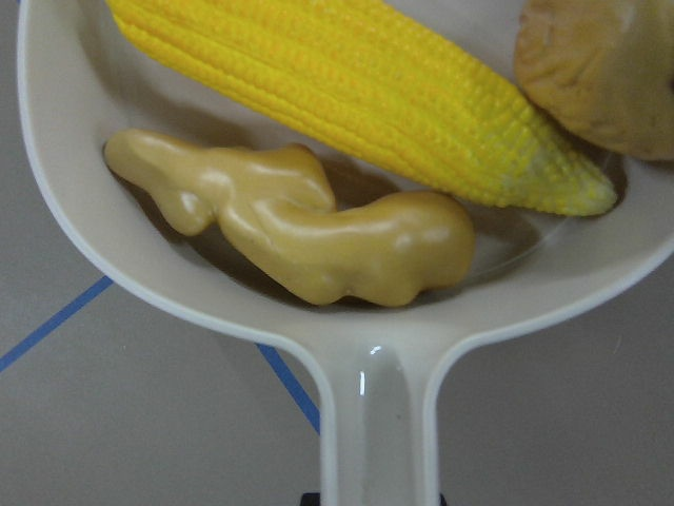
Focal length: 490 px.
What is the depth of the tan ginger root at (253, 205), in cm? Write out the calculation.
Physical size ≈ 13.4 cm
Edge pixels: (105, 154), (461, 278)
Size in pixels = sqrt((461 - 105)^2 + (278 - 154)^2) = 377 px
Depth = focal length * physical size / size in pixels = 490 * 13.4 / 377 = 17.4 cm
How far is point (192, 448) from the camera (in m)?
0.367
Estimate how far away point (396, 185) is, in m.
0.186
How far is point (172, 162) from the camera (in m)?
0.171
